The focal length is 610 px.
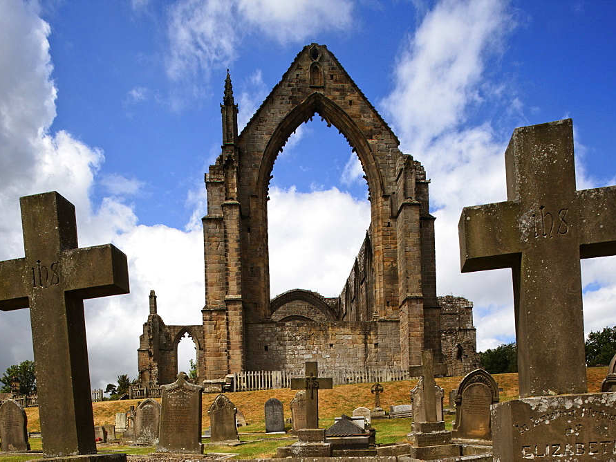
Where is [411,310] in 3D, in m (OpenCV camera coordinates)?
(4.16, 3.23, 24.68)

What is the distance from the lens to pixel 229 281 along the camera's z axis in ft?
80.9

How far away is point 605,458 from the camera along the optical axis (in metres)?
3.64

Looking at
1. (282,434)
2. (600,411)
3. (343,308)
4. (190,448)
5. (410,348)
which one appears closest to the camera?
(600,411)

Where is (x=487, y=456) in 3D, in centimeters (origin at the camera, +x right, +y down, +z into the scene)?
(193, 242, 659)

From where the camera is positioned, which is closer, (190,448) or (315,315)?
(190,448)

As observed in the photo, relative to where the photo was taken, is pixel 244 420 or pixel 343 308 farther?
pixel 343 308

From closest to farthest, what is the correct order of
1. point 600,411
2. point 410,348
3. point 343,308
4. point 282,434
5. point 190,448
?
point 600,411
point 190,448
point 282,434
point 410,348
point 343,308

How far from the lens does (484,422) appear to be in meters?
10.9

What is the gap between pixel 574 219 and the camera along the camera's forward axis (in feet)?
12.9

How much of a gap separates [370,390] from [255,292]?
704cm

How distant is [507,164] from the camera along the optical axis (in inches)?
169

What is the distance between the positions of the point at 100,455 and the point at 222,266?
20.5 metres

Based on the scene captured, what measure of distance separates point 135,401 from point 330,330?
8.46 metres

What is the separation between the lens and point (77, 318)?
4.67 metres

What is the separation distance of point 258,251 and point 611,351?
111ft

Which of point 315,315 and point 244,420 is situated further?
point 315,315

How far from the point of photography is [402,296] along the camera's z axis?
25360 mm

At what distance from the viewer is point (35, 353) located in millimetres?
4553

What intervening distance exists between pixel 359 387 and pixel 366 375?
2.31m

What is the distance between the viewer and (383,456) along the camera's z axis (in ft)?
29.3

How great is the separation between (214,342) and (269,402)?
9.29 m

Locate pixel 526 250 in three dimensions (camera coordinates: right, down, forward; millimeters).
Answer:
(1411, 123, 3958)
